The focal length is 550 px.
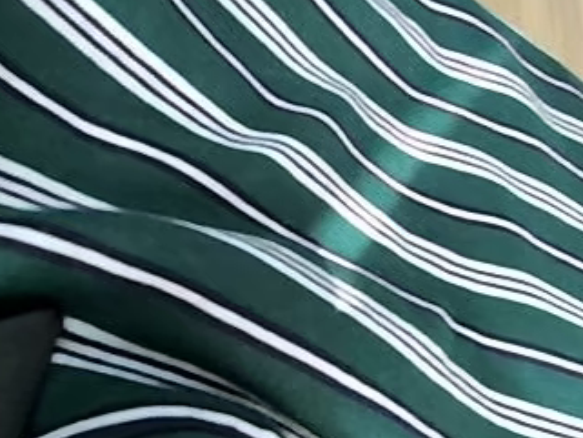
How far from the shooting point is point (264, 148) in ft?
0.530

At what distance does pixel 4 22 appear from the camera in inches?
4.85

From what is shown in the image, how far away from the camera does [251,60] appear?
0.172 meters

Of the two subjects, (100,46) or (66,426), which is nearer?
(66,426)

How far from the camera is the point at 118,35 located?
143 millimetres

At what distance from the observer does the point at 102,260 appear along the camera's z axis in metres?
0.091

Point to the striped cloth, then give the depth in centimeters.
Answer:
(229, 157), 15.3 centimeters

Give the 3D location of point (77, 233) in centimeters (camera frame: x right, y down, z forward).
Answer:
(-3.7, 0.3, 9.3)

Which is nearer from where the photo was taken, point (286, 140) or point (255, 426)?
point (255, 426)

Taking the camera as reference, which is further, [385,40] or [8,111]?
[385,40]

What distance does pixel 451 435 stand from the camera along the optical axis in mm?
153

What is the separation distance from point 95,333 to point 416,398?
0.097 meters

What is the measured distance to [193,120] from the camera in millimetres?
151

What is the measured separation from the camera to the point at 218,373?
0.106m

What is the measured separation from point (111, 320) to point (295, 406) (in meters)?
0.053

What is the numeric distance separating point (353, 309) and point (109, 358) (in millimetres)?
76

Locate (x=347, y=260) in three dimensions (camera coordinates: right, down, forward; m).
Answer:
(0.016, 0.012, 0.160)
